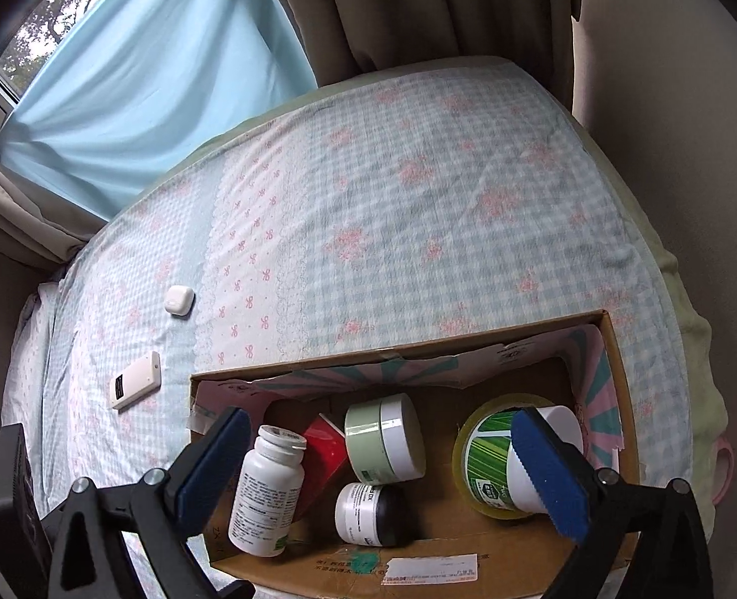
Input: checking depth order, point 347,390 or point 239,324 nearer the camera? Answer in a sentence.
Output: Point 347,390 is in front.
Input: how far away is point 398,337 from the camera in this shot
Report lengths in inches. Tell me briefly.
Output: Roughly 11.1 inches from the viewpoint.
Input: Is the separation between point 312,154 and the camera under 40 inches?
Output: Yes.
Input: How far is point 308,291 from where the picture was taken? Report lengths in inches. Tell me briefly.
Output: Somewhere near 13.1 inches.
